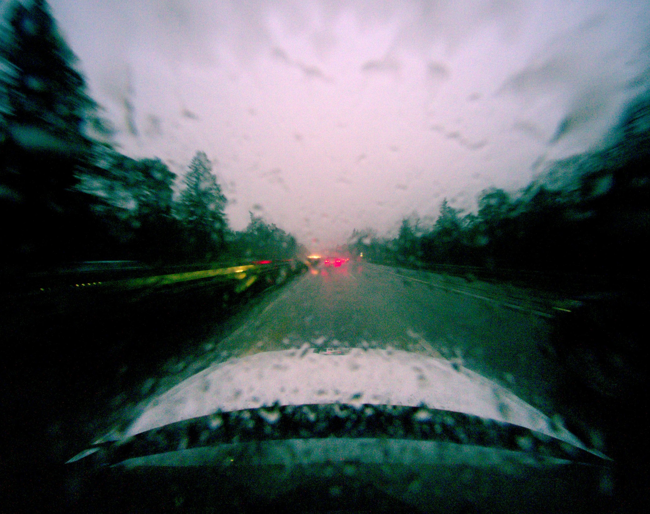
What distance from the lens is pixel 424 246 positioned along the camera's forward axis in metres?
35.5

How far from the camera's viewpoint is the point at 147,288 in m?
6.14

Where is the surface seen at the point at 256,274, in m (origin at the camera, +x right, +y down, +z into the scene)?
(-3.41, 0.88, 11.39)

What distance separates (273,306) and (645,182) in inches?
804

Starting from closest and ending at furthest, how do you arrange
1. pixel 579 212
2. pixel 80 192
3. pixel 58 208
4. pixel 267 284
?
1. pixel 267 284
2. pixel 579 212
3. pixel 58 208
4. pixel 80 192

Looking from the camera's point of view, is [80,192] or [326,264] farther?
[80,192]

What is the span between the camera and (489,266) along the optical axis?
47.2ft

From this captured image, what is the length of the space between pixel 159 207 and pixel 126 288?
135 ft

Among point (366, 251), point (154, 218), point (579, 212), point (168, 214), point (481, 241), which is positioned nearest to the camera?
point (579, 212)

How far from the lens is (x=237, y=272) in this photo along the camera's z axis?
33.7 feet

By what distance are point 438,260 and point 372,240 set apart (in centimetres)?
4523

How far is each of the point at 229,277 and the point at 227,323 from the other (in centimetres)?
470

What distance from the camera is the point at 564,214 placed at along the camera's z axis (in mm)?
14337

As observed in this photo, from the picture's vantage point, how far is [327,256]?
84.7ft

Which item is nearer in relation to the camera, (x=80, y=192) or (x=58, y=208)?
(x=58, y=208)

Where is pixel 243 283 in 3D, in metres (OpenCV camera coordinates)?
(-4.07, 1.32, 11.43)

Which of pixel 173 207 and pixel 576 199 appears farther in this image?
pixel 173 207

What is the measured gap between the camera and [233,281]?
9.51m

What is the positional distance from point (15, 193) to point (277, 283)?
2904 cm

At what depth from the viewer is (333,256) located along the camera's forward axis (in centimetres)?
2579

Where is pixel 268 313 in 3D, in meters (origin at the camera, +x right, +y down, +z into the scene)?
(-1.74, 1.63, 6.90)

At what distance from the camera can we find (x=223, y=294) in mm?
7324

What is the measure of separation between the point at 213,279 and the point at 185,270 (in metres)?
2.23
